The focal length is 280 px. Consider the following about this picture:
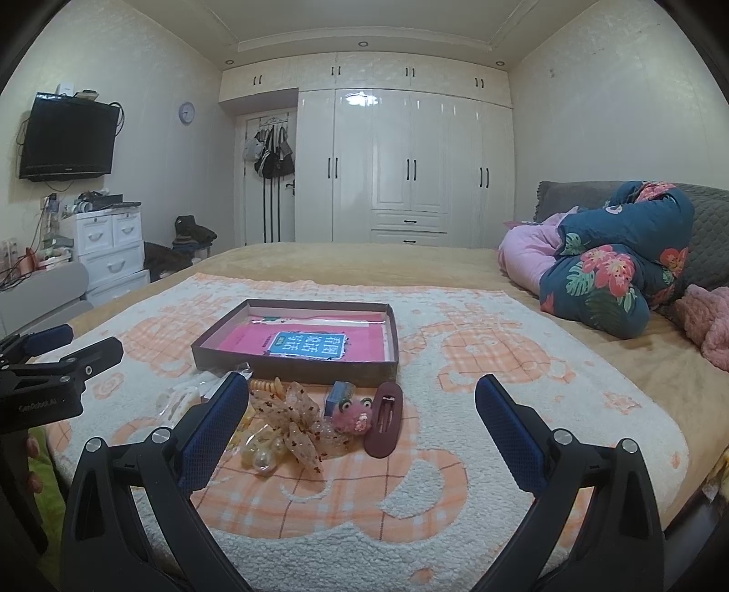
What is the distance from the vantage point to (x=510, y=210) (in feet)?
8.68

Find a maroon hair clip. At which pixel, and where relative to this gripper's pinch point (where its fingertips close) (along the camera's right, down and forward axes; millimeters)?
(385, 419), offset (23, 87, 139)

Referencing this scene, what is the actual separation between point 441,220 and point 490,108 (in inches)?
58.14

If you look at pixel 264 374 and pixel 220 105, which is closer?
pixel 264 374

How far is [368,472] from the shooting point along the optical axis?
8.34 inches

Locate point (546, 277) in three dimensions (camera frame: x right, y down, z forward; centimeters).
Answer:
(51.9, -6.2, 66.4)

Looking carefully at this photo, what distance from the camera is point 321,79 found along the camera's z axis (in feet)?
7.50

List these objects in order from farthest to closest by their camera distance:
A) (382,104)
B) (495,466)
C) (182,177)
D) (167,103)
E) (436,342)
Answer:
(382,104) → (182,177) → (167,103) → (436,342) → (495,466)

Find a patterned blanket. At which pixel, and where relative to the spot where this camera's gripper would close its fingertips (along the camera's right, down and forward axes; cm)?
(456,410), offset (10.9, 9.2, 16.5)

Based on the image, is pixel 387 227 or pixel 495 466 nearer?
pixel 495 466

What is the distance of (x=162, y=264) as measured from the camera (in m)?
1.51

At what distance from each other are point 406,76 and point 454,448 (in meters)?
3.25

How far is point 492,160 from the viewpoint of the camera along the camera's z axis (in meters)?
2.50

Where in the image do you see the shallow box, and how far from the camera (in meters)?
[292,364], 0.348 meters

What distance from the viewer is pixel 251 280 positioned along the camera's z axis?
0.83 m

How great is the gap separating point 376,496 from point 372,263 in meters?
1.03

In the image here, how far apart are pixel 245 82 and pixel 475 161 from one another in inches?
107.66

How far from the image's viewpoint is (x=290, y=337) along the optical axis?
0.47 m

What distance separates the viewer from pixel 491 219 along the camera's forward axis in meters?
2.69

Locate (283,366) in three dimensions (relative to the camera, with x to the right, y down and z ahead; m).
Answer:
(-0.102, 0.088, 0.350)
